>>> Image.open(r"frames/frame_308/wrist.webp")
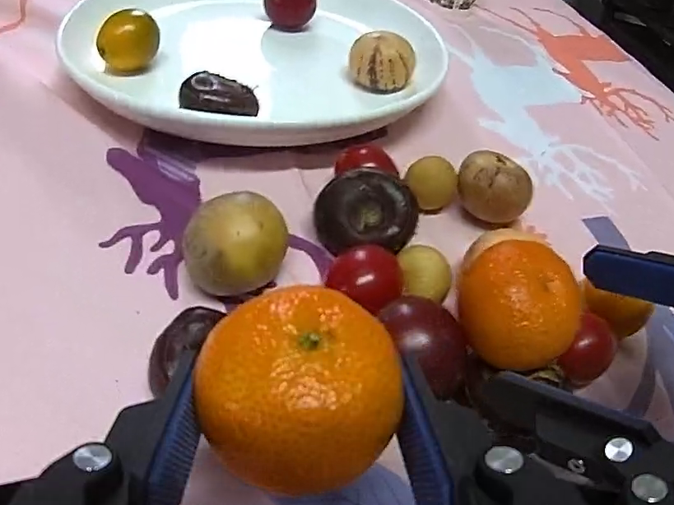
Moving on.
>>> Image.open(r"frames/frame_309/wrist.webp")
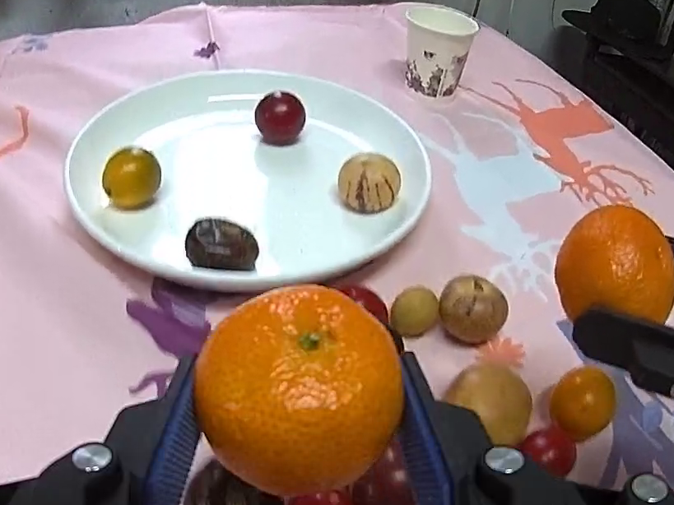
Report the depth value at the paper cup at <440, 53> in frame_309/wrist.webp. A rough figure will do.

~0.44m

